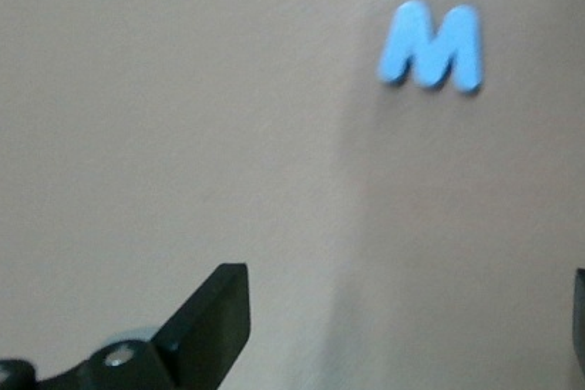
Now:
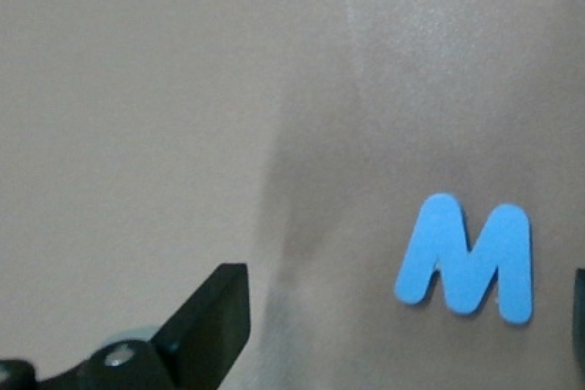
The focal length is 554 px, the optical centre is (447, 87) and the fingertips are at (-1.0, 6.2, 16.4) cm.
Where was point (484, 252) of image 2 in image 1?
[445, 40]
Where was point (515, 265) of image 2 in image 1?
[468, 47]
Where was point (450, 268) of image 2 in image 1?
[419, 52]
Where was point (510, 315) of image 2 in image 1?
[464, 83]
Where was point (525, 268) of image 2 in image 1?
[475, 49]
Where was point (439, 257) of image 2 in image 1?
[411, 45]
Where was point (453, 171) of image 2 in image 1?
out of view
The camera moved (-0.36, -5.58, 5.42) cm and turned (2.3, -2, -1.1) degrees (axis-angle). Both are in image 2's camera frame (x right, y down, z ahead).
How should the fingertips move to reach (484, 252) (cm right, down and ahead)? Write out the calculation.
In image 1: (445, 40)
Lens distortion: small
Corrected for the turn = (445, 40) rotated by (-2.3, 2, 1.1) degrees = (465, 62)
Shift in y = 62 - 252 = -190 px
Pixels from centre = 62 - 87 = -25 px
Depth = (focal length × move down - pixels from centre × move ahead) / shift = (554 × (-5.58) - (-25) × 5.42) / (-190) = (-3091.32 - (-135.5)) / (-190) = -2955.82 / (-190) = 15.6 cm
Right of the camera = (x - centre x) × depth / focal length = (484 - 447) × 15.6 / 554 = 1.0 cm
Down from the camera = (y - centre y) × depth / focal length = (252 - 87) × 15.6 / 554 = 4.6 cm
From the fingertips = (right, down, depth) - fingertips = (1.0, 4.6, 15.6) - (-1.0, 6.2, 16.4) = (2.0, -1.6, -0.8) cm
Between the fingers? maybe
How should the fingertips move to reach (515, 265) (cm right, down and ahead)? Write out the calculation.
In image 1: (468, 47)
Lens distortion: small
Corrected for the turn = (468, 47) rotated by (-2.3, 2, 1.1) degrees = (488, 70)
Shift in y = 70 - 265 = -195 px
Pixels from centre = 70 - 87 = -17 px
Depth = (focal length × move down - pixels from centre × move ahead) / shift = (554 × (-5.58) - (-17) × 5.42) / (-195) = (-3091.32 - (-92.14)) / (-195) = -2999.18 / (-195) = 15.4 cm
Right of the camera = (x - centre x) × depth / focal length = (515 - 447) × 15.4 / 554 = 1.9 cm
Down from the camera = (y - centre y) × depth / focal length = (265 - 87) × 15.4 / 554 = 4.9 cm
From the fingertips = (right, down, depth) - fingertips = (1.9, 4.9, 15.4) - (-1.0, 6.2, 16.4) = (2.9, -1.3, -1.0) cm
Between the fingers? maybe
